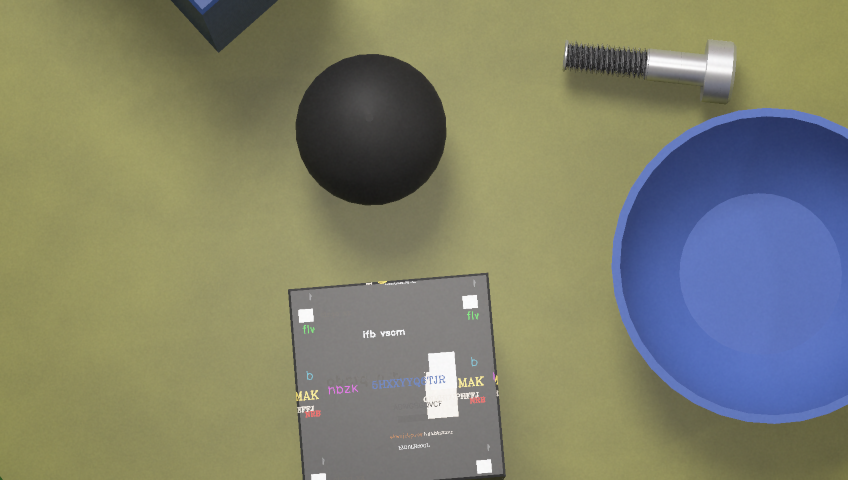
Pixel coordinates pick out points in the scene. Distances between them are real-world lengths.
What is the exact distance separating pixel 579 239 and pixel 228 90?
0.459 feet

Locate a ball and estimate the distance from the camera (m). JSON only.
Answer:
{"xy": [371, 129], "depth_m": 0.985}

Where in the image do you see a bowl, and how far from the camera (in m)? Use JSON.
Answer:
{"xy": [742, 265], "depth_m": 1.029}

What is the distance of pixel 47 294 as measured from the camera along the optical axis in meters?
1.034

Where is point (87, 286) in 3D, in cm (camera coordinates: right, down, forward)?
(-12.3, 1.7, 103.4)

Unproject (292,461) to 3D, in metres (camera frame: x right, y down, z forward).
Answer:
(-0.048, 0.080, 1.026)

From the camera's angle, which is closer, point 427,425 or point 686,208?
point 427,425

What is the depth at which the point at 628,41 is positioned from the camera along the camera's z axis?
104.3cm

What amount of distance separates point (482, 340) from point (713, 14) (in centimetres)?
20.1

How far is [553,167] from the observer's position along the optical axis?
1038 millimetres

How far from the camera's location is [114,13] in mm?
1045

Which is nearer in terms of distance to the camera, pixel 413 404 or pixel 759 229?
pixel 413 404

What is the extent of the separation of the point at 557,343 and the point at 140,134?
171 millimetres

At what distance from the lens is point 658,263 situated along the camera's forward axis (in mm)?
1024

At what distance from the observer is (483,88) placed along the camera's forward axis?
1041 millimetres

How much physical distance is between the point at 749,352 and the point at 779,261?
3.5 centimetres

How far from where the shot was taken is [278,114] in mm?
1041

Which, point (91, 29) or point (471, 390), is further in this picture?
point (91, 29)

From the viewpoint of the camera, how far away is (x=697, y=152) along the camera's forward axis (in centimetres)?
101.5
